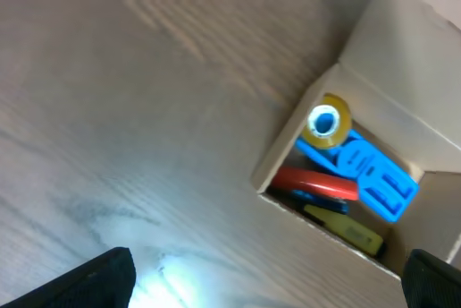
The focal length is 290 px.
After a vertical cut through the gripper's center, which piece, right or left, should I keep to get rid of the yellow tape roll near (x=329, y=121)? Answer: Left
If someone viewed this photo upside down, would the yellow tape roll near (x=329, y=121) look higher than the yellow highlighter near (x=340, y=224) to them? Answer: No
